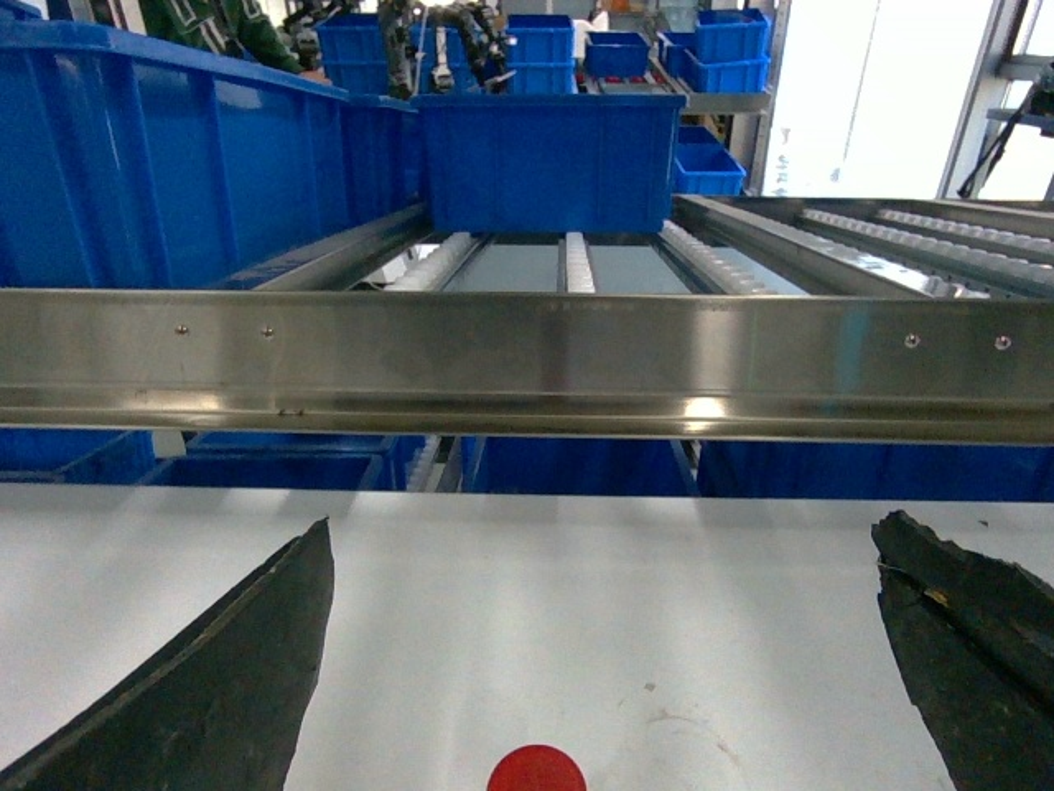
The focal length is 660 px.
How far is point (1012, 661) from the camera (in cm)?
7.4
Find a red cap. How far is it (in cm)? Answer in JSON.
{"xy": [536, 768], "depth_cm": 22.9}
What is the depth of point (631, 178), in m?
0.88
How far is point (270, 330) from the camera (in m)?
0.42
